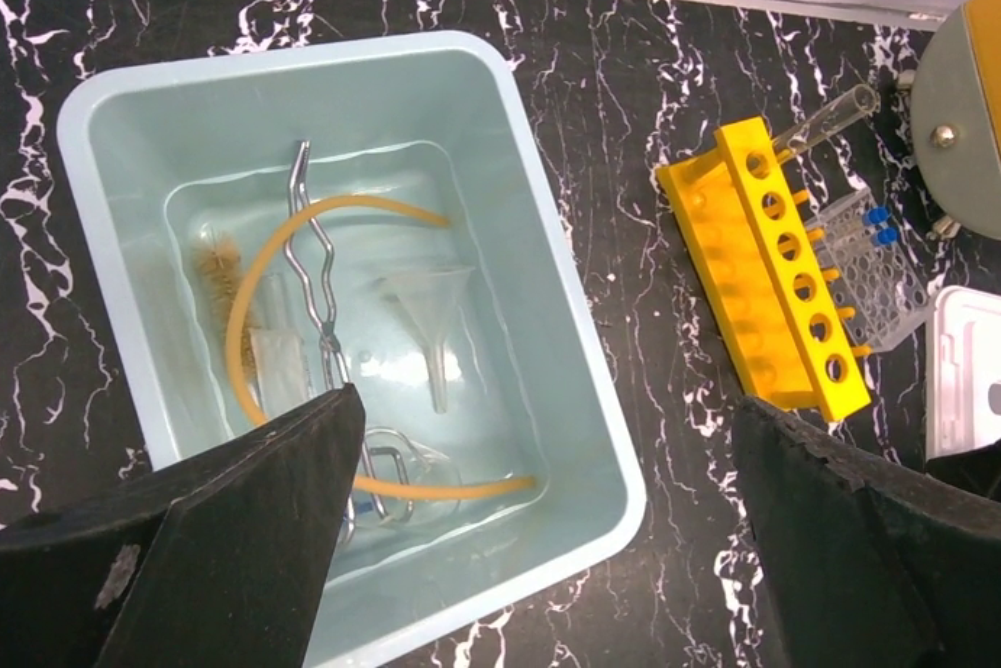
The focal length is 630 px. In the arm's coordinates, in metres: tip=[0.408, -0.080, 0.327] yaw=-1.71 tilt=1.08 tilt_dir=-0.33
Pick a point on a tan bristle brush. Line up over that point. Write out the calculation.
Tan bristle brush: pixel (216, 255)
Where the gripper would land: (393, 422)
Offset right in the image ≈ -0.118 m
Offset up in the image ≈ 0.106 m
Image right, in the arm's axes = (cos(yaw), sin(yaw)) = (cos(-1.71), sin(-1.71)) = (-0.139, -0.990)
Image up, in the arm's axes = (-sin(yaw), cos(yaw)) = (0.990, -0.139)
Move = offset right × image right + offset up × image up = -0.118 × (-0.139, -0.990) + 0.106 × (0.990, -0.139) = (0.121, 0.102) m
Goal = tip + move = (0.408, -0.080) + (0.121, 0.102) = (0.529, 0.022) m
Length of the move = √(0.121² + 0.102²) = 0.158 m
Lined up to begin with (within 0.02 m)? 0.158 ≥ 0.02, so no
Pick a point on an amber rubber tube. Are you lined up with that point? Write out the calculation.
Amber rubber tube: pixel (425, 493)
Where the gripper would land: (393, 422)
Offset right in the image ≈ 0.010 m
Offset up in the image ≈ -0.040 m
Image right, in the arm's axes = (cos(yaw), sin(yaw)) = (cos(-1.71), sin(-1.71)) = (-0.139, -0.990)
Image up, in the arm's axes = (-sin(yaw), cos(yaw)) = (0.990, -0.139)
Move = offset right × image right + offset up × image up = 0.010 × (-0.139, -0.990) + (-0.040) × (0.990, -0.139) = (-0.041, -0.004) m
Goal = tip + move = (0.408, -0.080) + (-0.041, -0.004) = (0.367, -0.084) m
Length of the move = √((-0.041)² + (-0.004)²) = 0.041 m
Lined up (within 0.02 m)? 0.041 ≥ 0.02, so no
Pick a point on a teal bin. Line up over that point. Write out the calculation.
Teal bin: pixel (181, 132)
Where the gripper would land: (393, 422)
Offset right in the image ≈ -0.125 m
Offset up in the image ≈ 0.143 m
Image right, in the arm's axes = (cos(yaw), sin(yaw)) = (cos(-1.71), sin(-1.71)) = (-0.139, -0.990)
Image up, in the arm's axes = (-sin(yaw), cos(yaw)) = (0.990, -0.139)
Move = offset right × image right + offset up × image up = -0.125 × (-0.139, -0.990) + 0.143 × (0.990, -0.139) = (0.159, 0.104) m
Goal = tip + move = (0.408, -0.080) + (0.159, 0.104) = (0.567, 0.024) m
Length of the move = √(0.159² + 0.104²) = 0.190 m
Lined up to begin with (within 0.02 m)? 0.190 ≥ 0.02, so no
